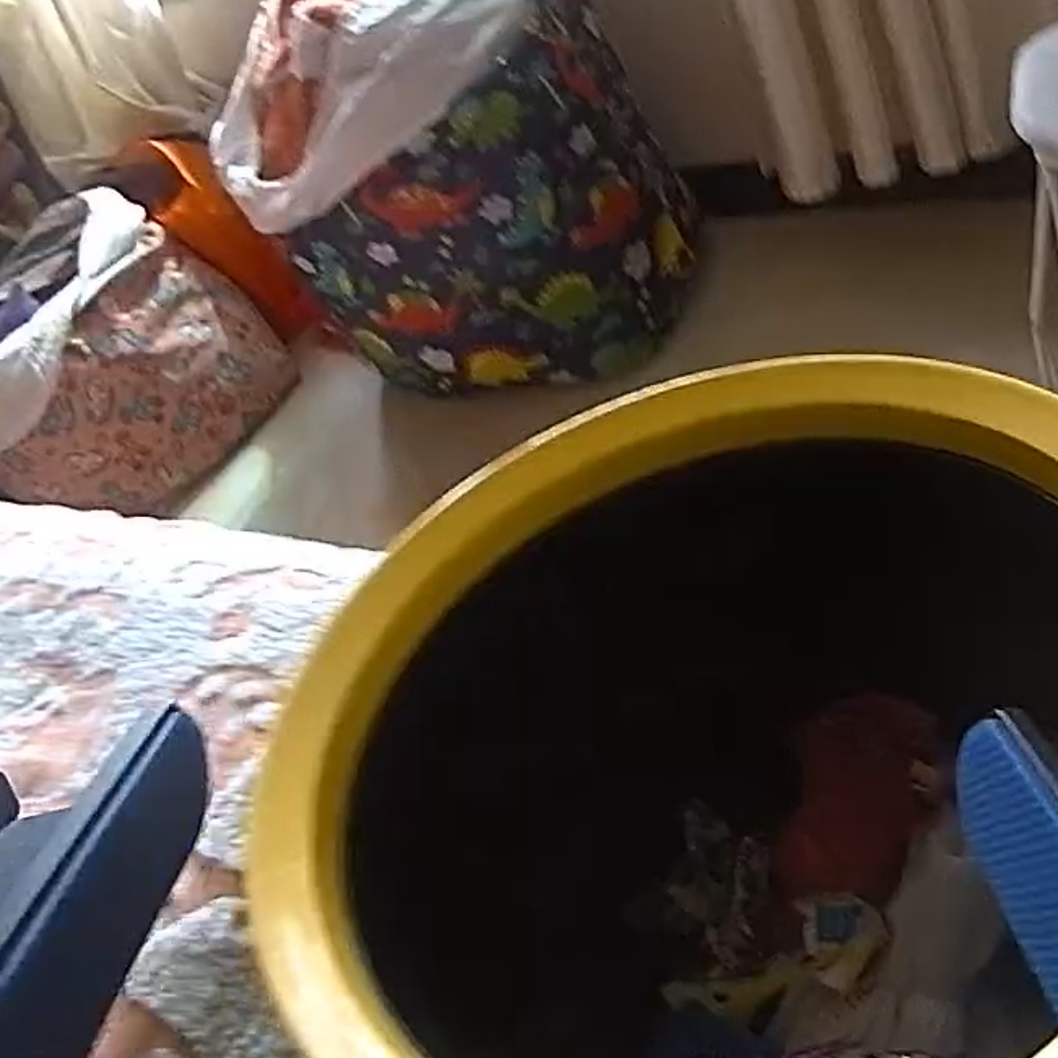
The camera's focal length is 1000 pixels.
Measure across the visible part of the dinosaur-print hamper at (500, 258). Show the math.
Actual size ≈ 49.6 cm
Endpoints: (392, 379), (636, 110)
Size in the image = √((636 − 392)² + (379 − 110)²) = 363 px
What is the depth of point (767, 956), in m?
0.375
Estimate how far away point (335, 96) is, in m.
1.070
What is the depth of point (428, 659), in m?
0.317
